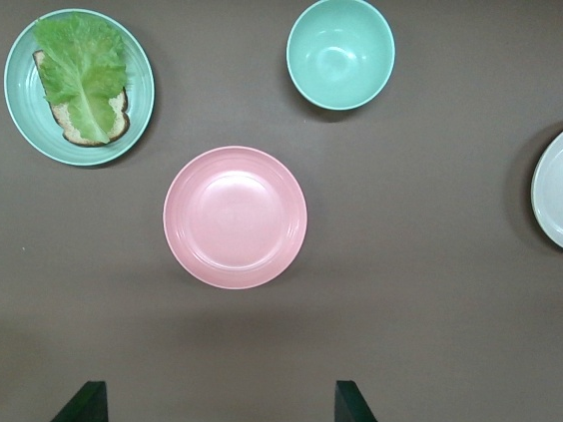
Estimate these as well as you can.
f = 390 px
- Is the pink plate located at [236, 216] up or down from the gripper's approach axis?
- It's up.
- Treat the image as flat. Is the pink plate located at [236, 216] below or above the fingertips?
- The pink plate located at [236, 216] appears above the fingertips in the image.
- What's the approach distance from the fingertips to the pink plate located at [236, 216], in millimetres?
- 398 millimetres ahead.
